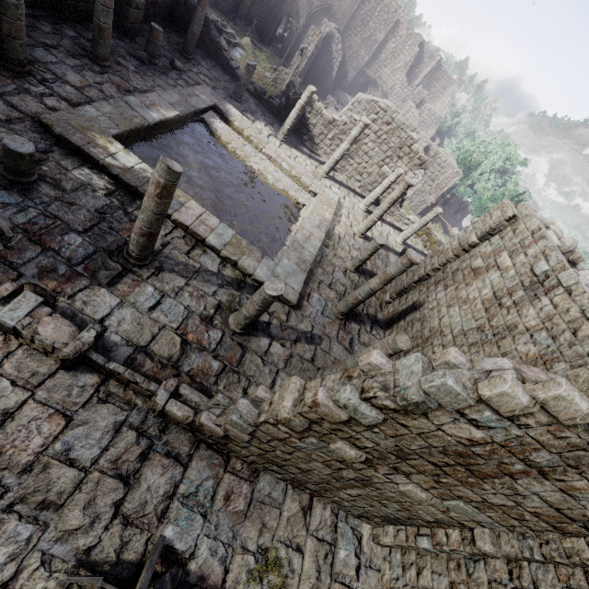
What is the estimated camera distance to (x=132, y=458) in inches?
234

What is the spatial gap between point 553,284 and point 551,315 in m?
1.07

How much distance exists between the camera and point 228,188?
42.8 ft

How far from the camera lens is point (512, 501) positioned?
4809 millimetres

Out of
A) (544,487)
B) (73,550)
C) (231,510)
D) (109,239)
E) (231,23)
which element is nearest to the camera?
(544,487)

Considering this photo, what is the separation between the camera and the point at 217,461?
6.82 m

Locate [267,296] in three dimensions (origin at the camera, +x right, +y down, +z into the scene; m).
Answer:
(-0.71, 0.06, 7.71)

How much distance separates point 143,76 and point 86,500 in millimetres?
15960

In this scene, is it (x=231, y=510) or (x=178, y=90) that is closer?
(x=231, y=510)

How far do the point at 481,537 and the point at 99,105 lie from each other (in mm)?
15985

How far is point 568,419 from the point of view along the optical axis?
331cm

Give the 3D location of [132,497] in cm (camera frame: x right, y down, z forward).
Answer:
(-311, 388, 564)

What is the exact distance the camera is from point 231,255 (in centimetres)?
1008

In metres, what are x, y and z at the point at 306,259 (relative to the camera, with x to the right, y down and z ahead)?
(0.53, -1.51, 12.59)

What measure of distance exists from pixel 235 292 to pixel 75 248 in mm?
4391

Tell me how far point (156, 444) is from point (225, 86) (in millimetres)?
19886

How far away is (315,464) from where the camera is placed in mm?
6172

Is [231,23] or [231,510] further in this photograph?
[231,23]

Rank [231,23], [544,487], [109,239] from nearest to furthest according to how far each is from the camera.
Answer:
[544,487] → [109,239] → [231,23]

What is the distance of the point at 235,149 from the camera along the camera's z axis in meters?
15.3

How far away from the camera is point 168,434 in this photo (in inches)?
257

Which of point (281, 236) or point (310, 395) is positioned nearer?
point (310, 395)

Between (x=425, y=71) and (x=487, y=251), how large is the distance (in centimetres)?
5178
